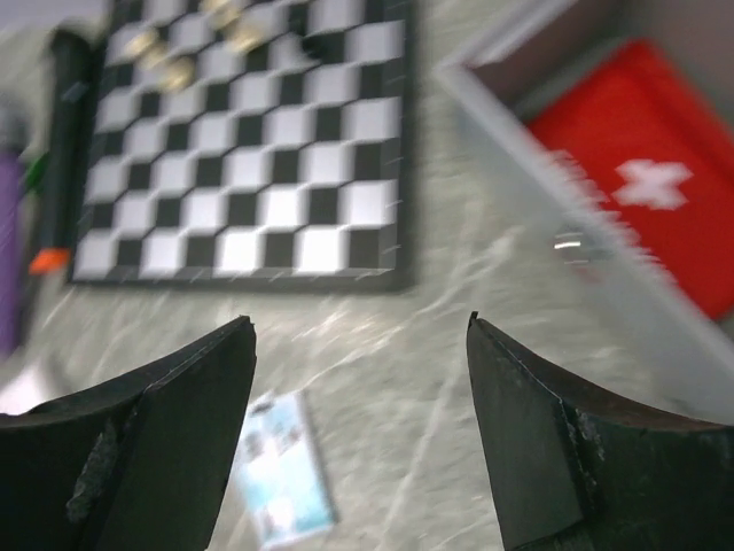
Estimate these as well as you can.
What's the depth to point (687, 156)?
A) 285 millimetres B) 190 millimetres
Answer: A
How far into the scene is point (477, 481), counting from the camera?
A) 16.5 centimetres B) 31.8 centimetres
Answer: B
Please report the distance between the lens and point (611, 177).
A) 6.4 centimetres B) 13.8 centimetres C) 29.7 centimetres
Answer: C
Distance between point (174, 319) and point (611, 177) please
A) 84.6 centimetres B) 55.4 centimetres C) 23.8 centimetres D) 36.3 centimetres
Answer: D
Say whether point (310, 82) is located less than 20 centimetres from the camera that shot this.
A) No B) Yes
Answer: A
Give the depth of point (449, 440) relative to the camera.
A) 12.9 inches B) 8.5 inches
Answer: A
